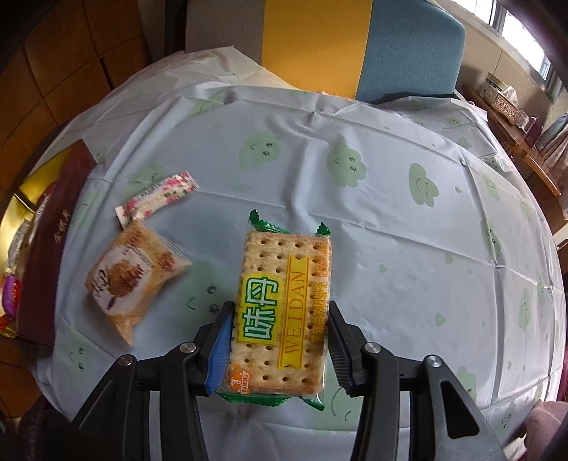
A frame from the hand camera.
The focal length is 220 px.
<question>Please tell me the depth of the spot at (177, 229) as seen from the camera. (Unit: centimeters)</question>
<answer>17.0 cm.</answer>
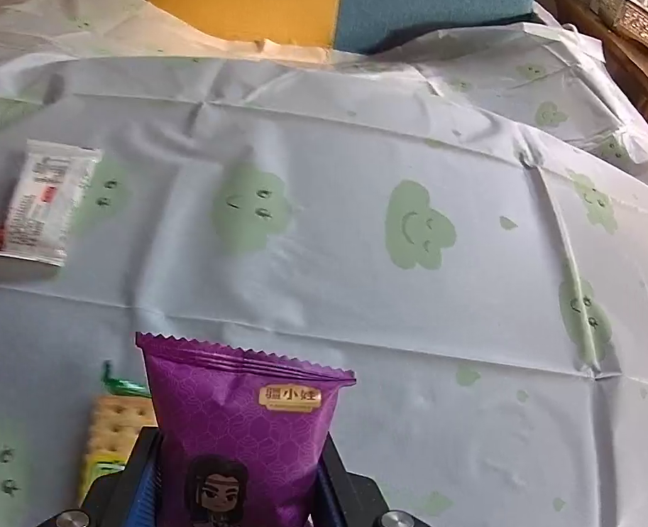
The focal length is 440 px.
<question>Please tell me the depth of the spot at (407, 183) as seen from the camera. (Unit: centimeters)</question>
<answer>27.5 cm.</answer>
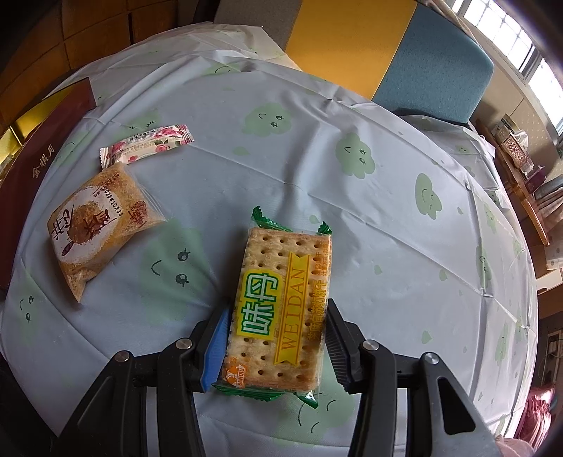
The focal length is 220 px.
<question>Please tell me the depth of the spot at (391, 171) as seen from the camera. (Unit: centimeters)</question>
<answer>19.2 cm.</answer>
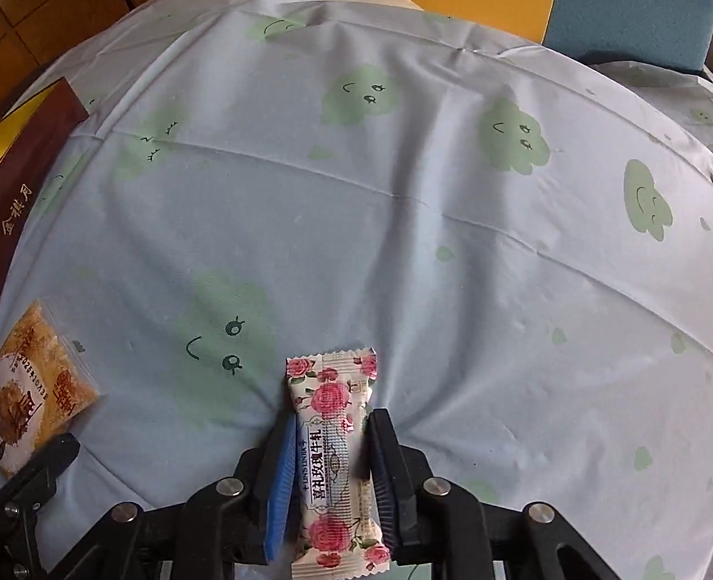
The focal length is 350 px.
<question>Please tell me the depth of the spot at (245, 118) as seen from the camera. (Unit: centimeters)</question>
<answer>18.1 cm.</answer>
